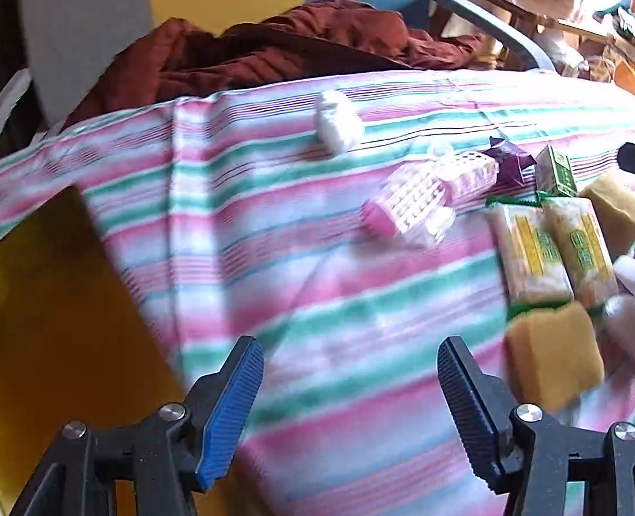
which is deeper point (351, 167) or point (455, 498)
point (351, 167)
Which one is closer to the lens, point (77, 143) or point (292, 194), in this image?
point (292, 194)
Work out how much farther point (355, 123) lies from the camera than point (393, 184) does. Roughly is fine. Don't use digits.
fifty-six millimetres
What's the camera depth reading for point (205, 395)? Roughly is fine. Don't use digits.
eighty-six millimetres
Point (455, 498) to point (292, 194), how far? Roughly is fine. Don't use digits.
two hundred forty-nine millimetres
